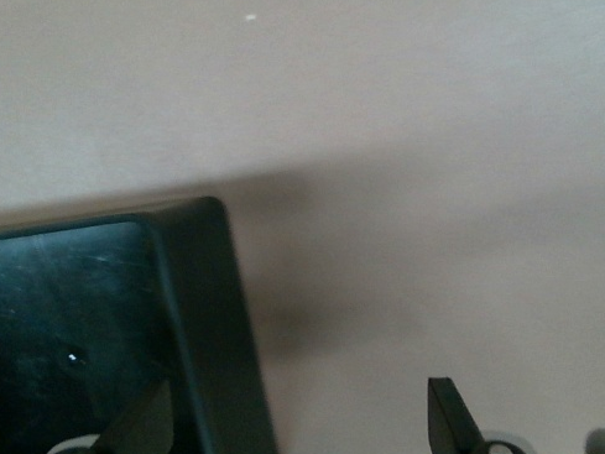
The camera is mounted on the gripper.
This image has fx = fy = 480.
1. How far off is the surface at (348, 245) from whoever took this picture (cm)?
Roughly 30.4 cm from the viewpoint.
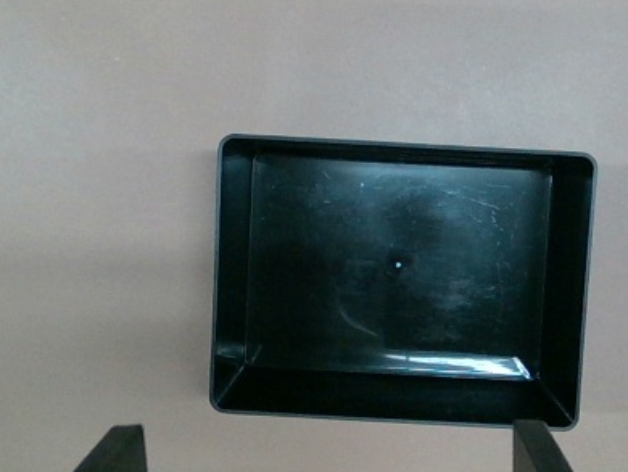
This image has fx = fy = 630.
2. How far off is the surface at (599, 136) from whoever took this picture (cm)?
Roughly 59.4 cm from the viewpoint.
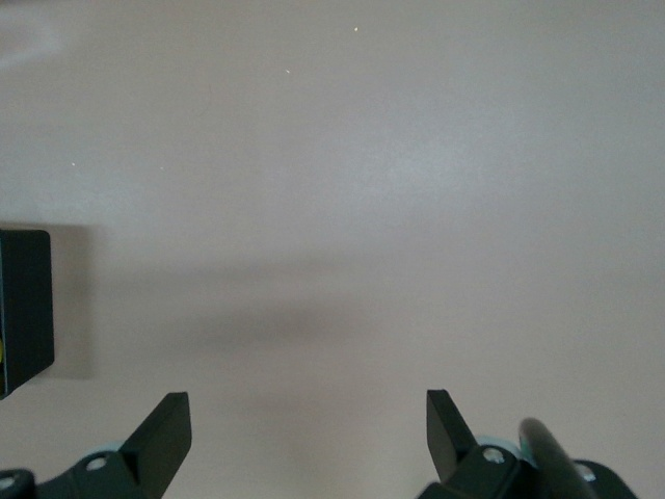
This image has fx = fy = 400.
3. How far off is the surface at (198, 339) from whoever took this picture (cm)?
Roughly 63.5 cm from the viewpoint.
